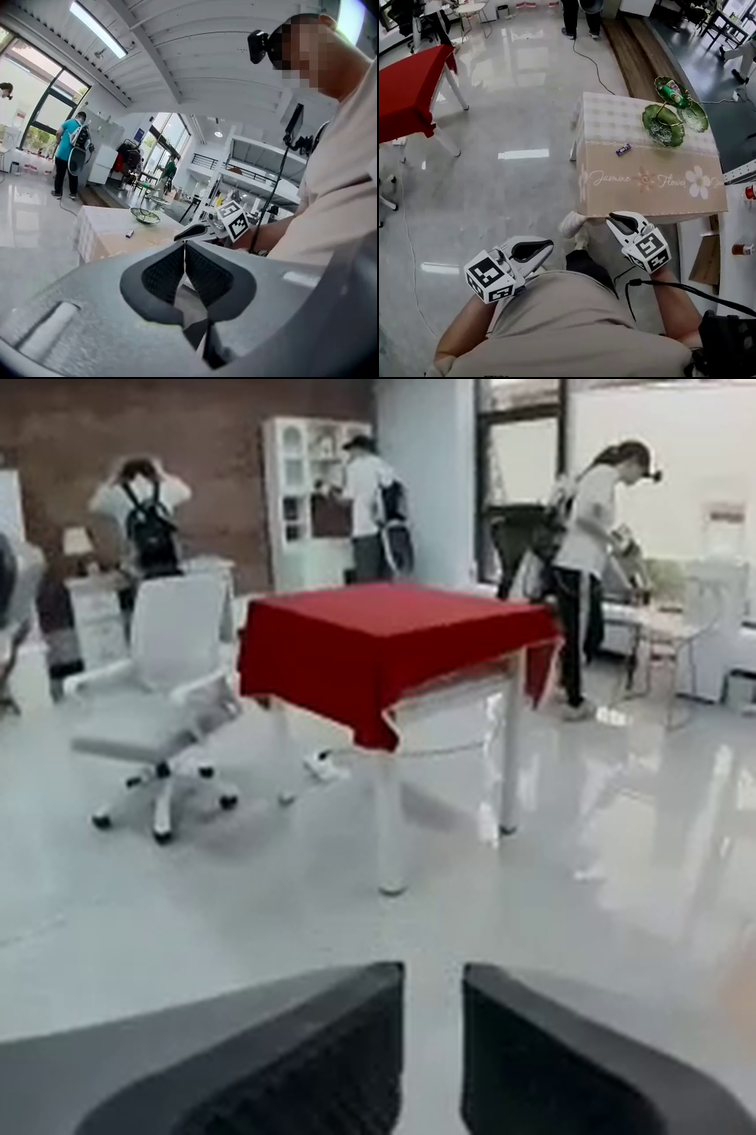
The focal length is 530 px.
Operator: Distance of pixel (319, 846) from the lens? In m, please. Use a full sentence.
Robot: From the look of it, pixel (319, 846) is 1.83 m from the camera.
Operator: Next: pixel (192, 469) or pixel (358, 858), which is closer to the camera? Use a full sentence.
Robot: Looking at pixel (192, 469) and pixel (358, 858), what sits nearer the lens is pixel (358, 858).
Operator: For pixel (662, 412) and pixel (686, 904), whose distance to the camera is larger? Use a full sentence.
Robot: Seen from the camera, of pixel (662, 412) and pixel (686, 904) the further one is pixel (662, 412).
Operator: Estimate the camera's range to pixel (404, 797). In m, please. Use a full sentence.
Robot: The distance between the camera and pixel (404, 797) comes out to 2.10 m.
Operator: From where this photo was taken, how far away is pixel (599, 914)? In m, please. Use a full sentence.
Robot: The estimated depth of pixel (599, 914) from the camera is 1.43 m.
